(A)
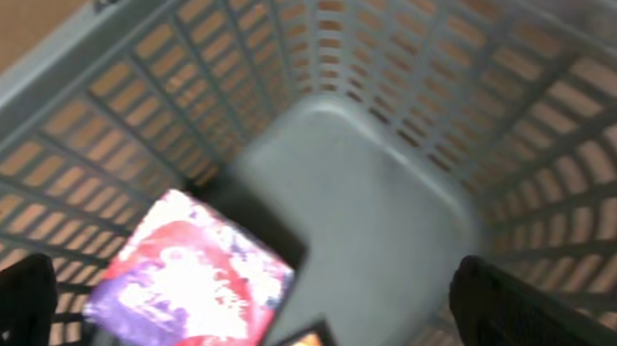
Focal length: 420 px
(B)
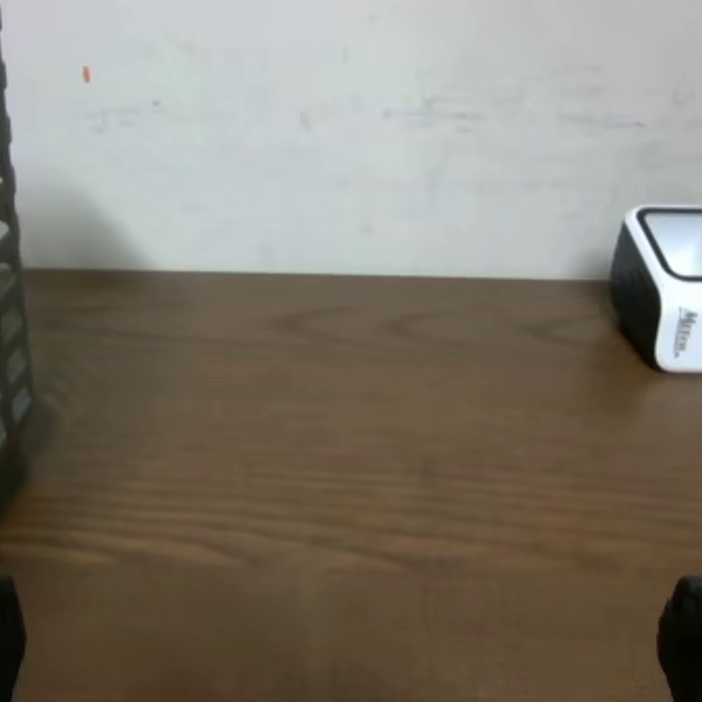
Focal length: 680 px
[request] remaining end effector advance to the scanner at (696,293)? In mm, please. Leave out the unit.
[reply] 345
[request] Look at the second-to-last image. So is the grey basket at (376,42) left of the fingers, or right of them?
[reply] right
